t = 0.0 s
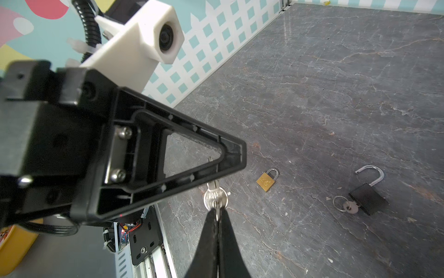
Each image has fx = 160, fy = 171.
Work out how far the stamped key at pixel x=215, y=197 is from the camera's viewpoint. 9.7 cm
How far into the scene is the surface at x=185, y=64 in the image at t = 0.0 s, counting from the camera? 55.4 cm
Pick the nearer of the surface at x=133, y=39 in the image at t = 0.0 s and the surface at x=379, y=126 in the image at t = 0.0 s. the surface at x=133, y=39 in the image at t = 0.0 s
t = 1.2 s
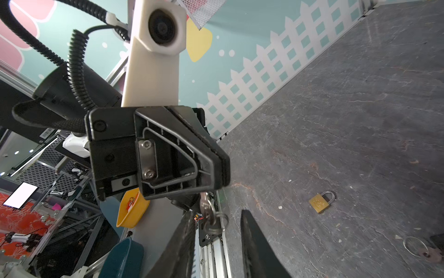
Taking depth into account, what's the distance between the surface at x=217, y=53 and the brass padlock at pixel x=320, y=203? 51.0 cm
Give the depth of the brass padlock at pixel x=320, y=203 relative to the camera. 28.3 cm
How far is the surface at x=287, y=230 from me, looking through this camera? 30.2 cm
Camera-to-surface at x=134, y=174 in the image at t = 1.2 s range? 13.1 cm
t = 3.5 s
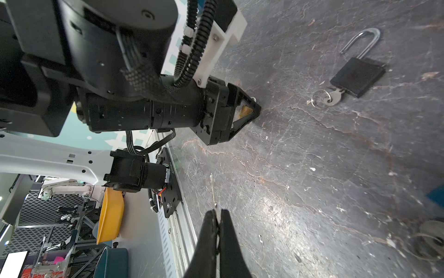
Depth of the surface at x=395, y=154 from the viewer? 12.7 cm
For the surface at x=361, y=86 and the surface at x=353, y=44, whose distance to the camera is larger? the surface at x=353, y=44
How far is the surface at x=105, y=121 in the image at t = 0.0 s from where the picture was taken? 8.4 cm
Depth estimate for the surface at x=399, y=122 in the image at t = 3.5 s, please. 13.0 cm
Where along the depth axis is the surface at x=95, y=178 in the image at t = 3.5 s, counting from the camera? 30.9 cm
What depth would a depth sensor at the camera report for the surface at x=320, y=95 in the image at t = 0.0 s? 33.8 cm
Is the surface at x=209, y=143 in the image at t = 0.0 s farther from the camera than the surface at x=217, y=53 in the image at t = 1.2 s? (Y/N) N
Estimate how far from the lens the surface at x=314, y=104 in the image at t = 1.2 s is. 43.1 cm
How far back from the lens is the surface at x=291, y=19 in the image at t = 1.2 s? 53.7 cm
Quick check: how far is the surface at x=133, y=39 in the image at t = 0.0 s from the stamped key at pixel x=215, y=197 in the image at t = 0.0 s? 11.5 cm
